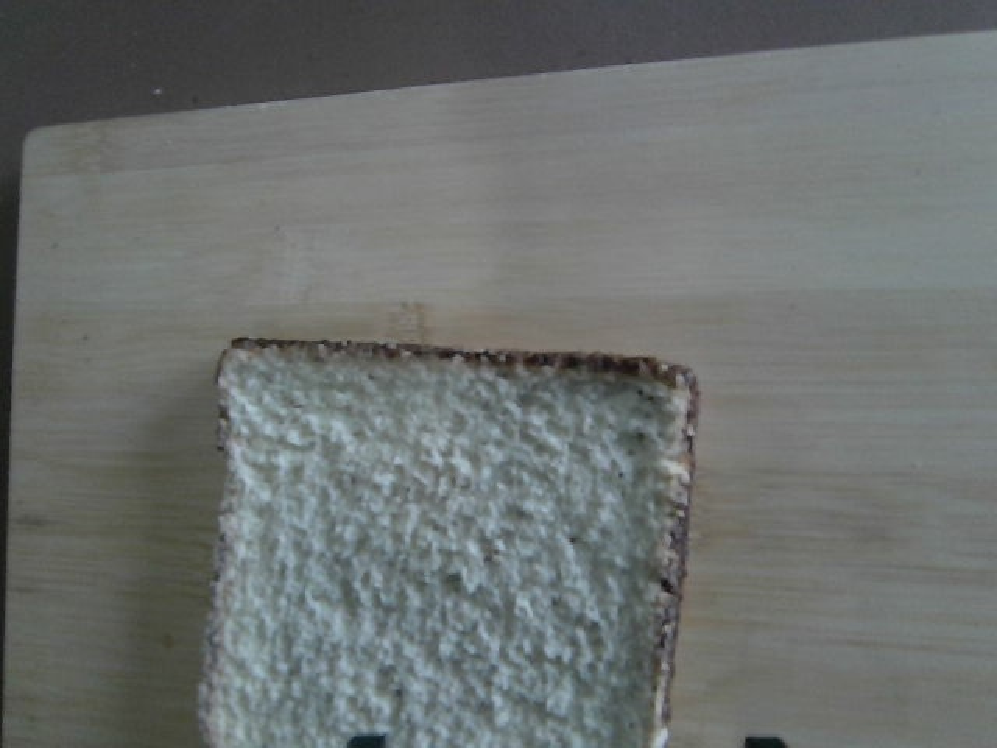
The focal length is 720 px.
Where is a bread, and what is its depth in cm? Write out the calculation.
Location: (452, 546)
Endpoints: (219, 541), (683, 564)
Span in the image = sqrt((683 - 219)^2 + (564 - 541)^2) = 465 px
True span ≈ 10.8 cm
Distance = focal length * true span / span in the image = 720 * 10.8 / 465 = 16.7 cm
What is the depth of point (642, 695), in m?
0.152
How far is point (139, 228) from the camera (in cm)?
19.6
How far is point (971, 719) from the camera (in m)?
0.144
